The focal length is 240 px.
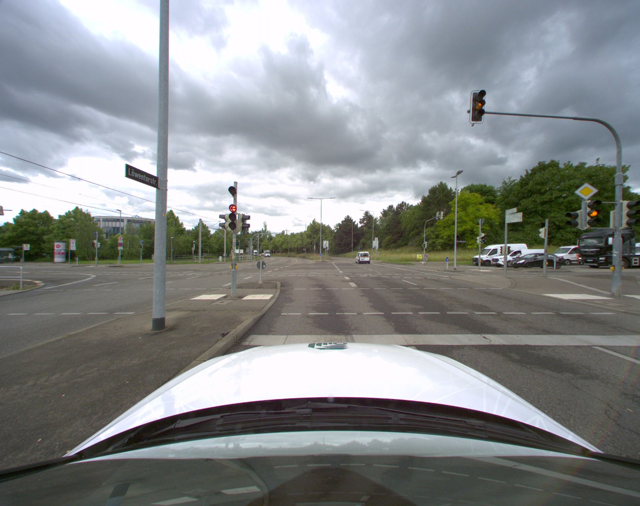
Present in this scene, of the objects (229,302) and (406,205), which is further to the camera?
(406,205)

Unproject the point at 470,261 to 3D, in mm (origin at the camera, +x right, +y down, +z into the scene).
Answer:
(20206, 1398, 33044)

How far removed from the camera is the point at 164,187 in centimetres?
438

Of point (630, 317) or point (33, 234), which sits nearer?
point (630, 317)

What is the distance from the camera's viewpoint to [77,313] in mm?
6275

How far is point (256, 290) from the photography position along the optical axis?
956 cm

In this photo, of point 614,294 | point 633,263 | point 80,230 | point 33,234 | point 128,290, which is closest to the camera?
point 614,294

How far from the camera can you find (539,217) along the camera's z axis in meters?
43.1

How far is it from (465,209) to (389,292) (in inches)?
1895

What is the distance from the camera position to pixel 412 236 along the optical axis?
6688cm

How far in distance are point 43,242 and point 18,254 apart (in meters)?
4.47

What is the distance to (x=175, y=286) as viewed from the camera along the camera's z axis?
443 inches

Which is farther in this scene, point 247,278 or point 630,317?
point 247,278

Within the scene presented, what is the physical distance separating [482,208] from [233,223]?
50.6 m

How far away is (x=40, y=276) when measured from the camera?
17.1 meters

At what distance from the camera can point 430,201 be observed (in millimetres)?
52326

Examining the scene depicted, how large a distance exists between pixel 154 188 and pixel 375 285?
897 cm

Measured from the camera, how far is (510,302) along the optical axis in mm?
7181

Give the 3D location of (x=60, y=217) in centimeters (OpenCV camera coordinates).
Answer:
(-5829, -739, 5289)

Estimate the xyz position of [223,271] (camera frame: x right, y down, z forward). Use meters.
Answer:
(-8.58, 1.71, 20.31)

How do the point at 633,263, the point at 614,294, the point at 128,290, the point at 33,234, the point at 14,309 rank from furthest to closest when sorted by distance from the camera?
the point at 33,234, the point at 633,263, the point at 128,290, the point at 614,294, the point at 14,309

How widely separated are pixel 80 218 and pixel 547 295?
213ft

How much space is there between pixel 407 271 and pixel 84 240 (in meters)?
58.5
